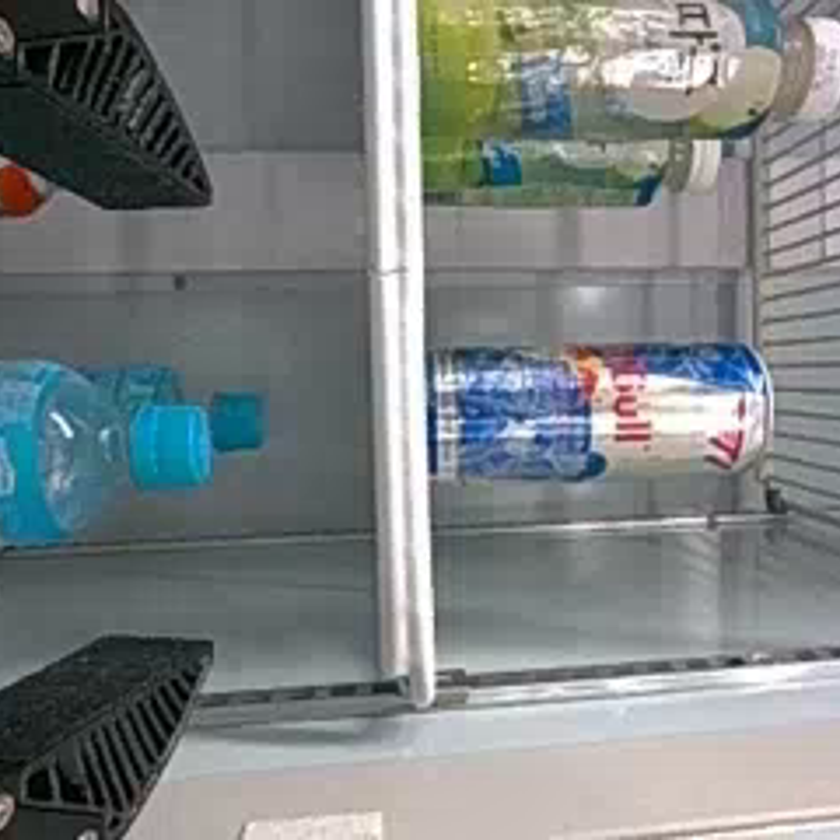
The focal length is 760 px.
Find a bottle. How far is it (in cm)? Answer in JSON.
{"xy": [1, 453], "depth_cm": 24.3}
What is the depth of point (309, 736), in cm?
23.9
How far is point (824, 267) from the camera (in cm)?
58.3
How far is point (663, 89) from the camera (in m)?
0.285
